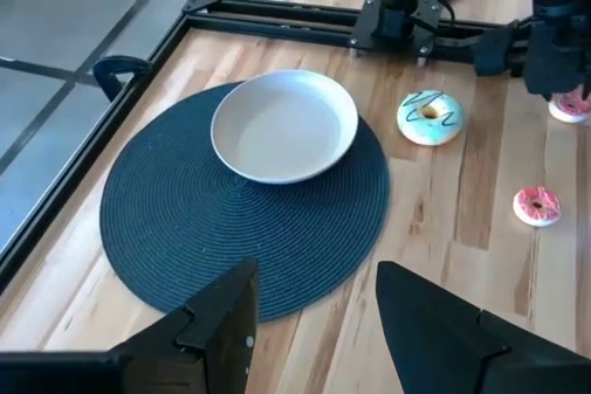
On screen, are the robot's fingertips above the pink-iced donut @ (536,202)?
no
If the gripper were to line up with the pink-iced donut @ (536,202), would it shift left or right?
right
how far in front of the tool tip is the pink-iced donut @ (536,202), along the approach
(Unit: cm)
31.9
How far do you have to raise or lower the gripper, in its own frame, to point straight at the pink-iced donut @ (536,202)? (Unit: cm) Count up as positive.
-8.2
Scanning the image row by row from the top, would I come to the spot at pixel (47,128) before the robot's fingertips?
yes
